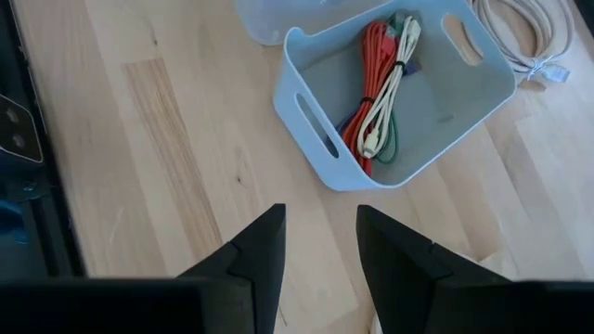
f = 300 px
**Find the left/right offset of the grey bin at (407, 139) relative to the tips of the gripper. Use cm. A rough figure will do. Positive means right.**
11

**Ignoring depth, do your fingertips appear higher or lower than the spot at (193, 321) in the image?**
higher

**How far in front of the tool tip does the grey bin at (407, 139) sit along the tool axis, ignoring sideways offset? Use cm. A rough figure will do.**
21

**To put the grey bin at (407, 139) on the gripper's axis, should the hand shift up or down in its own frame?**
down

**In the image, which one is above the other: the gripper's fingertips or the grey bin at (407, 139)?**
the grey bin at (407, 139)

